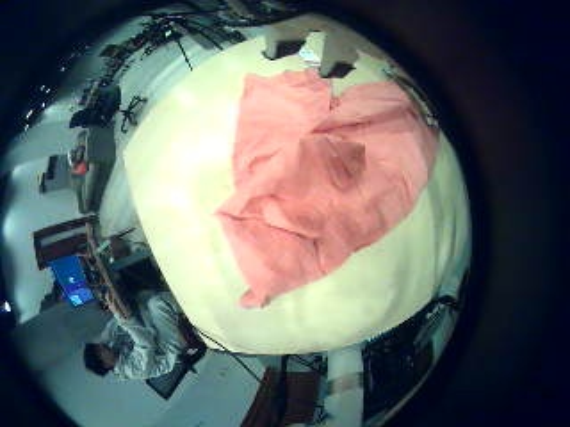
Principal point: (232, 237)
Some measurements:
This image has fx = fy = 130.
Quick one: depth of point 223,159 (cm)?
About 20.7 cm from the camera.
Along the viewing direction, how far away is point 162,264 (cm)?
35.3 cm, roughly.
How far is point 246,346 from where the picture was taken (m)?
Somewhere near 0.303 m.
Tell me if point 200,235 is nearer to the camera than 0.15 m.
no
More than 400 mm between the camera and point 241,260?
no
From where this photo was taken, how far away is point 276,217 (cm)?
Somewhere near 14.5 cm.
